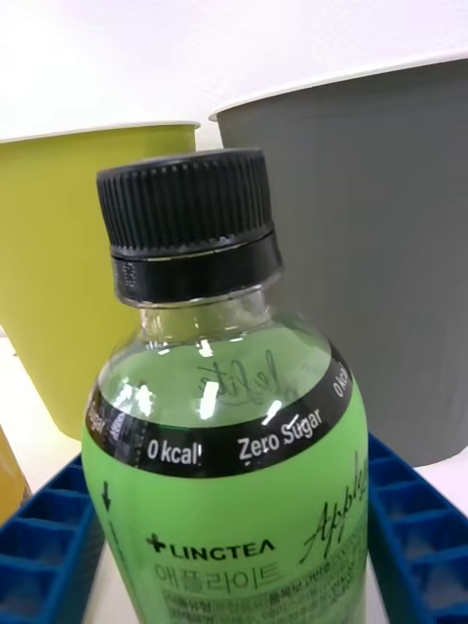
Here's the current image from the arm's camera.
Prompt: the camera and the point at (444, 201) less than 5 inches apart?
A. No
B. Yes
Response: A

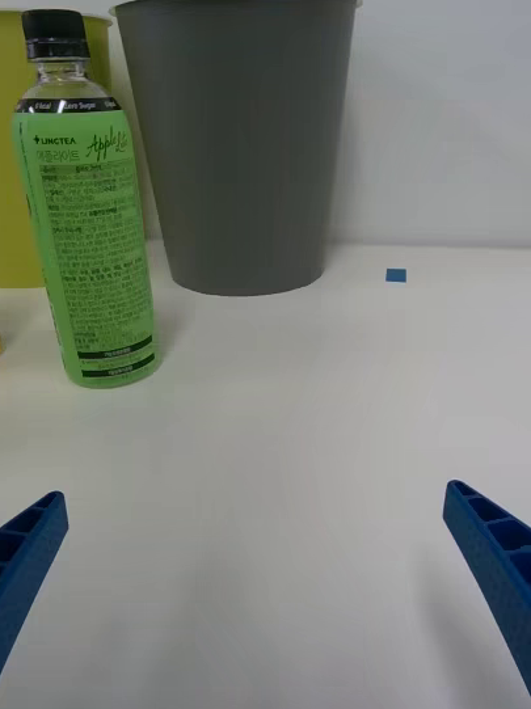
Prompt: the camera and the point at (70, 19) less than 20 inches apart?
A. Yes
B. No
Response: A

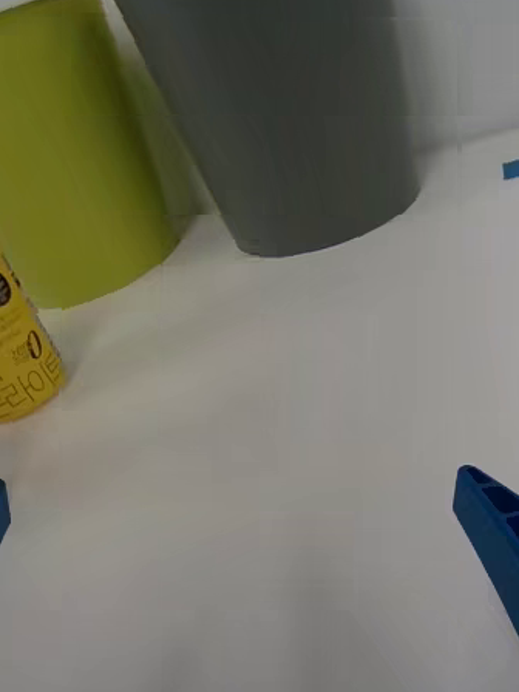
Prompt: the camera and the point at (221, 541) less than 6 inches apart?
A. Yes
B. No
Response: B

